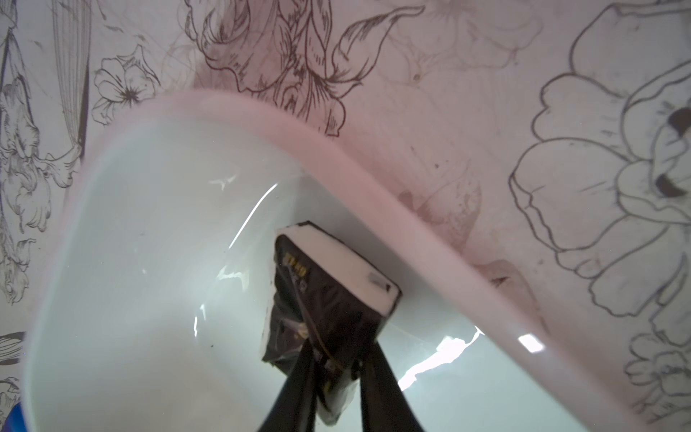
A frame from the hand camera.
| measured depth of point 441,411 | 11 centimeters |
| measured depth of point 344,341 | 8 centimeters |
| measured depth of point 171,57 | 12 centimeters |
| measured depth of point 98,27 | 14 centimeters |
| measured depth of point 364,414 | 7 centimeters |
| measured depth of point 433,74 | 9 centimeters |
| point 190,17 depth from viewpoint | 12 centimeters |
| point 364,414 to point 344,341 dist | 2 centimeters |
